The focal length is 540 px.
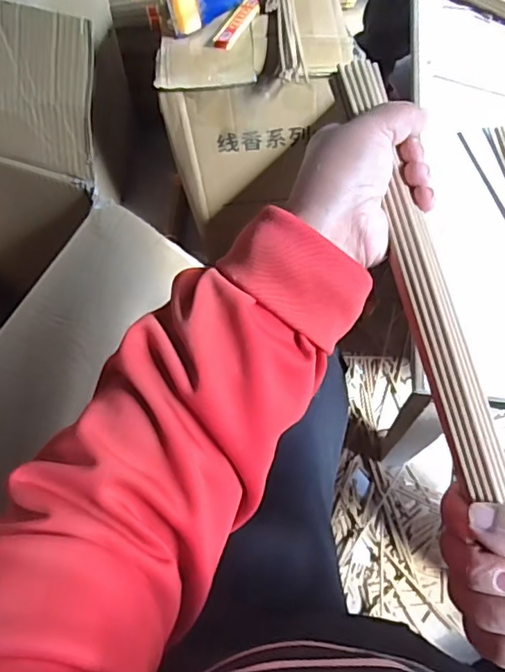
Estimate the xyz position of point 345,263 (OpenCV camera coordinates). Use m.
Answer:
(0.047, -0.036, 0.269)

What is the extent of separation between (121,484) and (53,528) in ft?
0.106

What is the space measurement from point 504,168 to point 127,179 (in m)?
0.792

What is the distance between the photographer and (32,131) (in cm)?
57.5

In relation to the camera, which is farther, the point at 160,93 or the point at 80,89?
the point at 160,93

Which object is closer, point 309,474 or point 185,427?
point 185,427

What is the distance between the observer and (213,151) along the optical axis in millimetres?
796

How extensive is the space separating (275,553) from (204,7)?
680mm

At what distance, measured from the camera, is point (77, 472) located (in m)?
0.244

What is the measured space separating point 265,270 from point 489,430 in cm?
13.8

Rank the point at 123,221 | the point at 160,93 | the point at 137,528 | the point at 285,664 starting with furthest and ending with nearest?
the point at 160,93 > the point at 123,221 > the point at 137,528 > the point at 285,664

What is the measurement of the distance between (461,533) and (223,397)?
0.132 meters

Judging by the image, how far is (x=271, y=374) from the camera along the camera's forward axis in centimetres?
25.8

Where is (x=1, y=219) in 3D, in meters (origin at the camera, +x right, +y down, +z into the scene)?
(-0.391, -0.182, 0.852)

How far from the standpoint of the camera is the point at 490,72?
61.2cm

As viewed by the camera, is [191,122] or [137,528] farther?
[191,122]

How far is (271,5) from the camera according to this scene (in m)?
0.720

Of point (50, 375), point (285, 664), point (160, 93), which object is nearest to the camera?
point (285, 664)

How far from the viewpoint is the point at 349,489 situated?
0.821 meters

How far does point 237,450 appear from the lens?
0.863 feet

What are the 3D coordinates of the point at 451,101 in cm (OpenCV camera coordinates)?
(22.1, -26.1, 59.2)

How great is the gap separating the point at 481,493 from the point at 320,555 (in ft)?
0.671

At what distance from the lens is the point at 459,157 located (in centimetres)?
55.5
